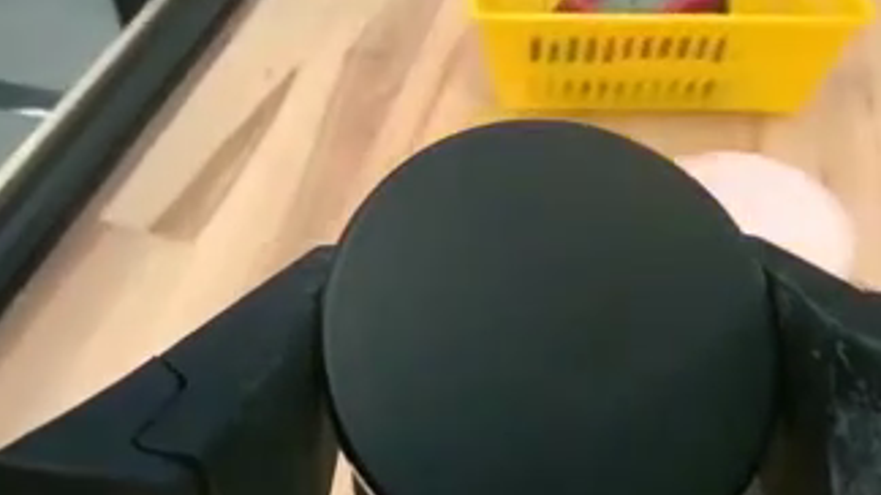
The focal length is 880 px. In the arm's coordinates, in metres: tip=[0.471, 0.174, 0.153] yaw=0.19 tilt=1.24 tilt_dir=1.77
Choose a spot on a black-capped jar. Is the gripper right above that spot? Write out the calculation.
Black-capped jar: pixel (556, 346)
Spot straight below the gripper: (543, 284)
Gap right in the image: about -0.001 m
Gap up in the image: about -0.020 m
Image right, in the arm's axes = (cos(yaw), sin(yaw)) = (cos(0.19), sin(0.19)) = (0.982, 0.189)
Image up, in the arm's axes = (-sin(yaw), cos(yaw)) = (-0.189, 0.982)
Move = gap right * image right + gap up * image up = -0.001 * (0.982, 0.189) + (-0.020) * (-0.189, 0.982) = (0.003, -0.020) m
Target = tip + move = (0.471, 0.174) + (0.003, -0.020) = (0.474, 0.154) m
Length of the move = sqrt(0.003^2 + (-0.020)^2) = 0.02022 m
Lined up (within 0.02 m)? 0.02022 >= 0.02, so no
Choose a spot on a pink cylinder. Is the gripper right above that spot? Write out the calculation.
Pink cylinder: pixel (768, 210)
Spot straight below the gripper: (543, 284)
Gap right in the image: about 0.055 m
Gap up in the image: about 0.066 m
Image right, in the arm's axes = (cos(yaw), sin(yaw)) = (cos(0.19), sin(0.19)) = (0.982, 0.189)
Image up, in the arm's axes = (-sin(yaw), cos(yaw)) = (-0.189, 0.982)
Move = gap right * image right + gap up * image up = 0.055 * (0.982, 0.189) + 0.066 * (-0.189, 0.982) = (0.042, 0.075) m
Target = tip + move = (0.471, 0.174) + (0.042, 0.075) = (0.513, 0.249) m
Length of the move = sqrt(0.042^2 + 0.075^2) = 0.086 m
Lined up (within 0.02 m)? 0.086 >= 0.02, so no
